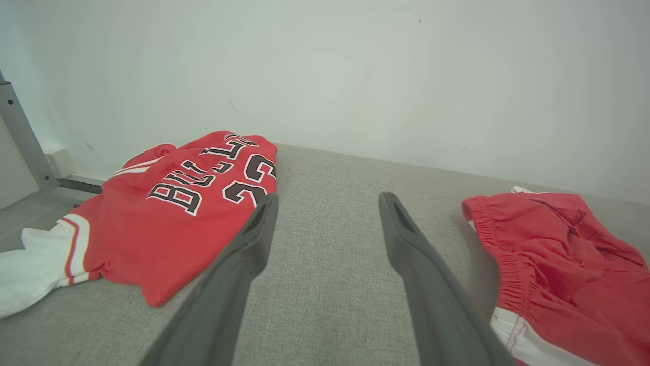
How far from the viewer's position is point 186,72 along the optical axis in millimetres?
570

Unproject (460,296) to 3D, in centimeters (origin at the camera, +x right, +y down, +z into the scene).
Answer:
(3.4, 3.0, 6.1)

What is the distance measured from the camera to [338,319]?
0.185m

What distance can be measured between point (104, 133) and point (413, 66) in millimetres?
821

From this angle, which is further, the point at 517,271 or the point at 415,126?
the point at 415,126

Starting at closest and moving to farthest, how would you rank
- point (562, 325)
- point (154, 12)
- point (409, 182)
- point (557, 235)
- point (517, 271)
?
point (562, 325), point (517, 271), point (557, 235), point (409, 182), point (154, 12)

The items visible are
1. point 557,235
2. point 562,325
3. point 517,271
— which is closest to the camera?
point 562,325

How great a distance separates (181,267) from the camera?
0.199m

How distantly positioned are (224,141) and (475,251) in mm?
317

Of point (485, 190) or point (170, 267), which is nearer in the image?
point (170, 267)

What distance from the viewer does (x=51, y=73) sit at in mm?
603

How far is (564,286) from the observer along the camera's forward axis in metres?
0.184

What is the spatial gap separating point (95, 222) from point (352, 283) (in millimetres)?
262

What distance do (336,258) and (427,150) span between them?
0.457 m

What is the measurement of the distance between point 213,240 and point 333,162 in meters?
0.232

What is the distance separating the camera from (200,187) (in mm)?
264

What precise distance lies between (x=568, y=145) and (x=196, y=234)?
77.3 centimetres

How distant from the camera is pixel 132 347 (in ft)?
0.521

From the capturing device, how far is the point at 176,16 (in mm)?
518

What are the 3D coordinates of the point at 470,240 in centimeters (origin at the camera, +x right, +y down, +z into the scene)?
(15.9, 7.0, 26.7)

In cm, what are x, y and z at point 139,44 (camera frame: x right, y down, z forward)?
(-42.7, -30.5, 55.2)

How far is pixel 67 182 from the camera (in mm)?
709

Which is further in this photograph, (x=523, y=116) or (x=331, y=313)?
(x=523, y=116)
